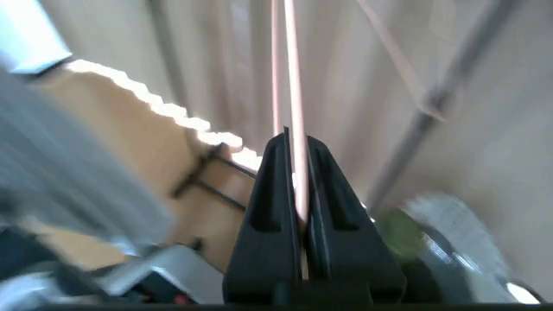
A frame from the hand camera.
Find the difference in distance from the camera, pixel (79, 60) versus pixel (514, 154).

24.8 inches

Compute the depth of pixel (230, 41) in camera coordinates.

34.7 inches

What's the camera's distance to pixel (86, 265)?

43.1 inches

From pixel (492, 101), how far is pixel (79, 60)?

67.5 inches

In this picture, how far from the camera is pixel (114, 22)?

41.0 inches

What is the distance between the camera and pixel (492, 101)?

26.7 inches

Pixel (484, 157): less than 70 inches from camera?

yes

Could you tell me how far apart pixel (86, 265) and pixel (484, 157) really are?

57.2 inches

